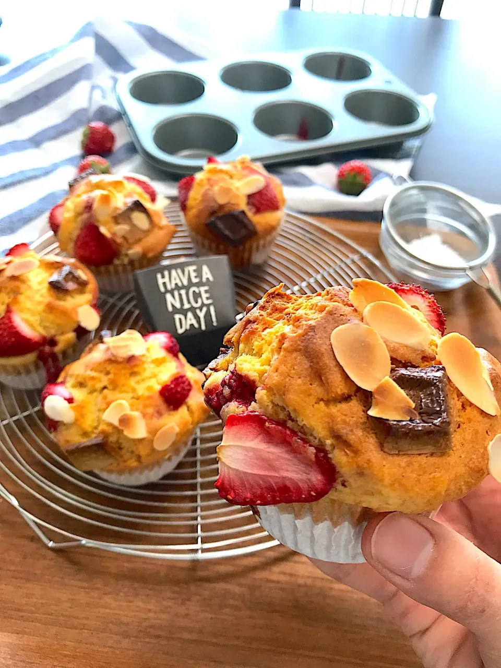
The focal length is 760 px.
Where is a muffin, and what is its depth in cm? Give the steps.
Pixel: (126, 407)
Edges: (59, 444), (197, 369)
Size in pixels = √((197 − 59)² + (444 − 369)²) = 157 px
Real size ≈ 6.9 cm
Depth = focal length × real size ÷ size in pixels = 760 × 6.9 ÷ 157 = 33.4 cm
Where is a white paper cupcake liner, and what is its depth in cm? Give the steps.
Pixel: (316, 532)
Edges: (257, 517), (433, 516)
Size in pixels = √((433 − 257)² + (517 − 516)²) = 176 px
Real size ≈ 6.1 cm
Depth = focal length × real size ÷ size in pixels = 760 × 6.1 ÷ 176 = 26.3 cm
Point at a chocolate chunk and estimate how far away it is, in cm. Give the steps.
Pixel: (427, 412)
Edges: (415, 453), (427, 367)
Size in pixels = √((427 − 415)² + (453 − 367)²) = 87 px
Real size ≈ 2.5 cm
Depth = focal length × real size ÷ size in pixels = 760 × 2.5 ÷ 87 = 21.8 cm
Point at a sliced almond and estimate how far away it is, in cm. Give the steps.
Pixel: (396, 324)
Edges: (365, 308), (429, 341)
Size in pixels = √((429 − 365)² + (341 − 308)²) = 72 px
Real size ≈ 2.2 cm
Depth = focal length × real size ÷ size in pixels = 760 × 2.2 ÷ 72 = 23.2 cm
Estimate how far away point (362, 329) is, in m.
0.228
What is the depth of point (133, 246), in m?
0.432
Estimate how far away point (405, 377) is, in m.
0.224
